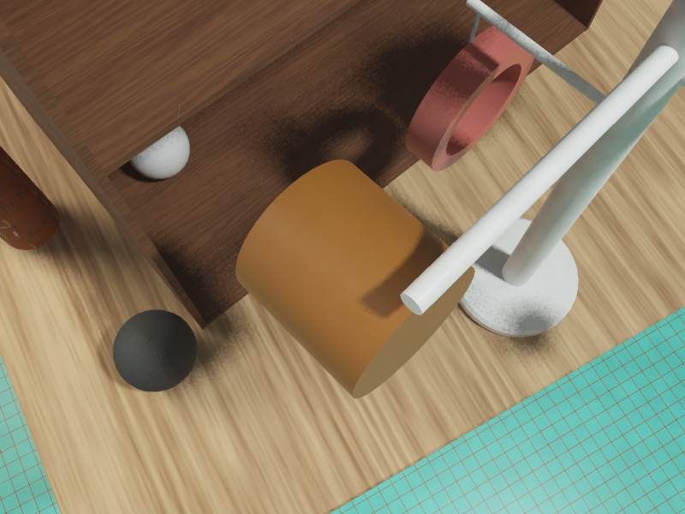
How far off is point <561, 31> from whoever took this picture? Measure in metres. -> 0.717
Give me the depth of the mug near <345, 274>. Measure in metres. -> 0.290
Less than 0.28 metres between the lens and point <319, 154>? Yes or no? -> No.
Is the ball near <155, 350> in excess of 0.9 metres from the lens? Yes or no? -> No.
Tell me the distance between the camera and point <278, 304>. Measure in metres. -> 0.310
quick q: point <164, 357> farther from cam than point <259, 102>? Yes or no? -> No.
Distance between the mug near <345, 274> and the ball near <155, 350> please
Measure in metres. -> 0.294
Q: distance between point <319, 154> and point <111, 417>? Measure in metres. -> 0.300
